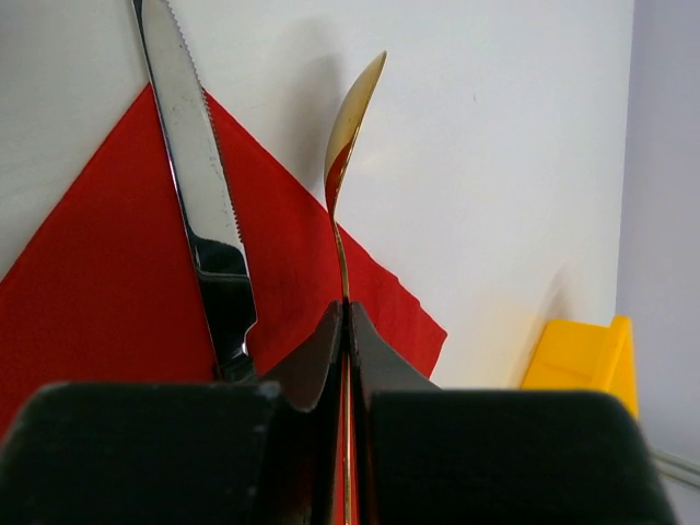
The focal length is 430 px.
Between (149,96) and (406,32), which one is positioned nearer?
(149,96)

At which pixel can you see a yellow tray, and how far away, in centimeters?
[580, 356], 34.4 centimeters

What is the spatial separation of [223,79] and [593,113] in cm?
37.4

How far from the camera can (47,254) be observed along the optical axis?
0.10 meters

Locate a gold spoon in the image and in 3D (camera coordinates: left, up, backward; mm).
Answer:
[350,120], at (0, 44, -133)

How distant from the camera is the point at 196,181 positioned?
0.408 ft

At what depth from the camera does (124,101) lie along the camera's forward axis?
108mm

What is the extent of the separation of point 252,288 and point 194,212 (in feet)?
0.10

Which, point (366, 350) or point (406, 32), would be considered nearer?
point (366, 350)

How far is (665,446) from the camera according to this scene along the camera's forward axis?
684mm

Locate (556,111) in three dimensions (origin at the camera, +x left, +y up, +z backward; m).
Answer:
(-0.153, 0.113, -0.319)

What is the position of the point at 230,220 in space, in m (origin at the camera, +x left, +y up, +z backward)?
(0.038, 0.013, -0.133)

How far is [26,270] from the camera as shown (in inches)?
3.86

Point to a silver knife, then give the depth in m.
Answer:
(202,186), 0.126 m

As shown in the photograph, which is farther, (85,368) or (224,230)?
(224,230)

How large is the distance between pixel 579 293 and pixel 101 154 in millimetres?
457

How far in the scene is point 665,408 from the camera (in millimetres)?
646

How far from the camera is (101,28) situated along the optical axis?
0.334ft

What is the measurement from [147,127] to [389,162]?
0.10 m

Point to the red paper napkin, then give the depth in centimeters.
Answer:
[98, 273], 10.9 centimeters

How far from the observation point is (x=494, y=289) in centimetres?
29.0
